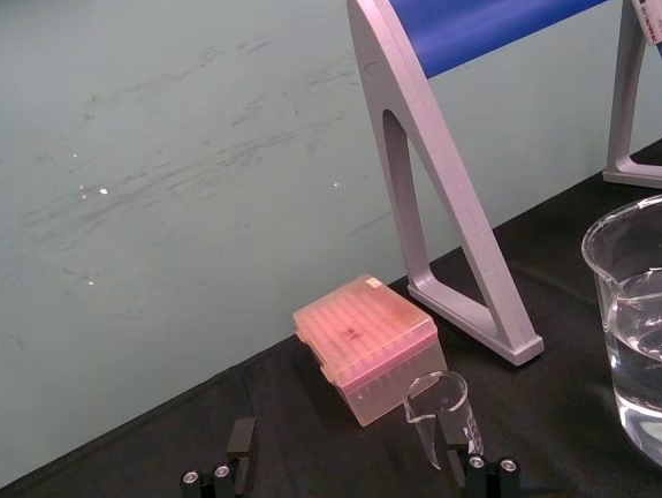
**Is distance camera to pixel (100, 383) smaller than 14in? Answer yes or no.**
No

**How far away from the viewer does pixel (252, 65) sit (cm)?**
61.8cm

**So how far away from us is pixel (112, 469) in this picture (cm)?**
35.5cm

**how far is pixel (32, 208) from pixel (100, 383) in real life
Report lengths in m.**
0.272m

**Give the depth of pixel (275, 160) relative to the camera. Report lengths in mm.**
661mm

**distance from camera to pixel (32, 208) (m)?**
0.575m

